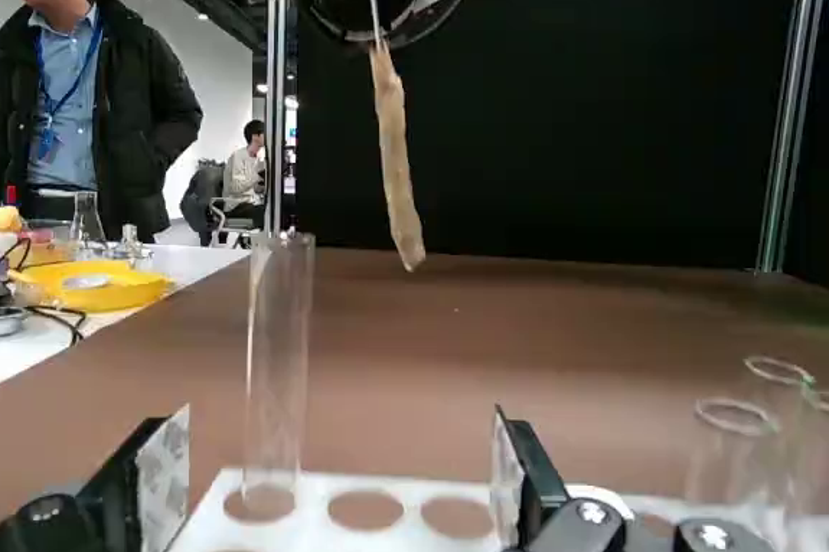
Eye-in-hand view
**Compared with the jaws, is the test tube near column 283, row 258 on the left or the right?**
left

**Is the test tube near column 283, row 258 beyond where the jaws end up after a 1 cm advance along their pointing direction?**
yes

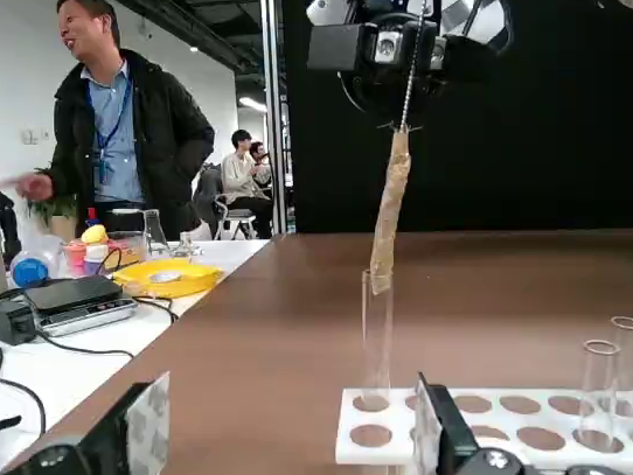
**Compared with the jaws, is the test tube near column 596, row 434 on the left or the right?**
right

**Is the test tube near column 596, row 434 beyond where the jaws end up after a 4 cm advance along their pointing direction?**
yes

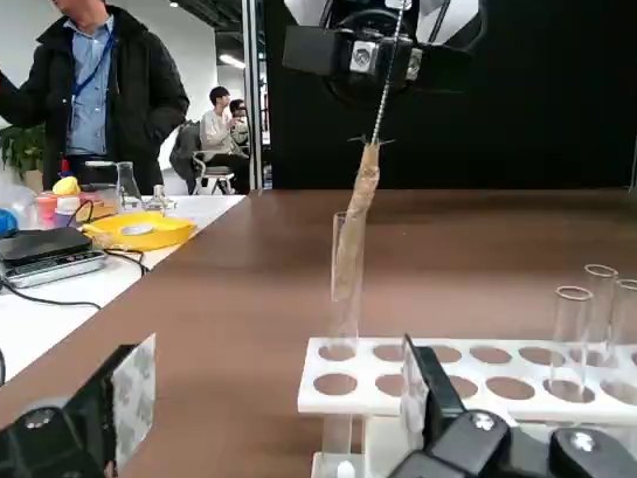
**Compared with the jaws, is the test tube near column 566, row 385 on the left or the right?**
right

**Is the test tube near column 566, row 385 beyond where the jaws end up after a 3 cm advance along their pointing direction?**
yes

